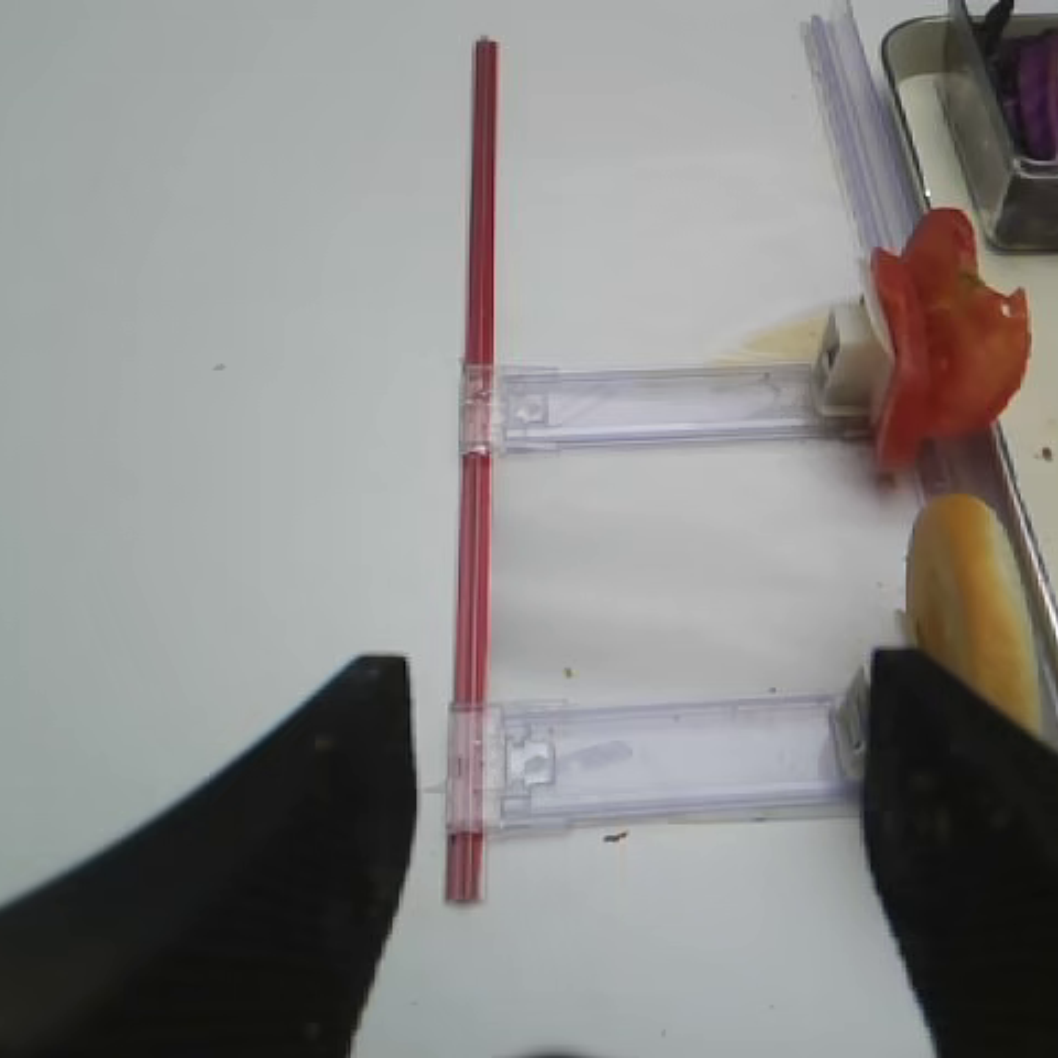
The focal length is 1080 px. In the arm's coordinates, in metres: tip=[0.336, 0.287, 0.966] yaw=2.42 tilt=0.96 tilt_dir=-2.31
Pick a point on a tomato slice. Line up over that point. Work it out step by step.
Tomato slice: at (904, 417)
Where the gripper would land: (619, 1007)
Gap right in the image ≈ 0.094 m
Gap up in the image ≈ 0.170 m
Image right, in the arm's axes = (cos(yaw), sin(yaw)) = (cos(2.42), sin(2.42)) = (-0.751, 0.661)
Image up, in the arm's axes = (-sin(yaw), cos(yaw)) = (-0.661, -0.751)
Move = gap right * image right + gap up * image up = 0.094 * (-0.751, 0.661) + 0.170 * (-0.661, -0.751) = (-0.183, -0.066) m
Goal = tip + move = (0.336, 0.287) + (-0.183, -0.066) = (0.153, 0.221) m
Length of the move = sqrt((-0.183)^2 + (-0.066)^2) = 0.195 m
Lined up already (within 0.02 m)? 0.195 >= 0.02, so no
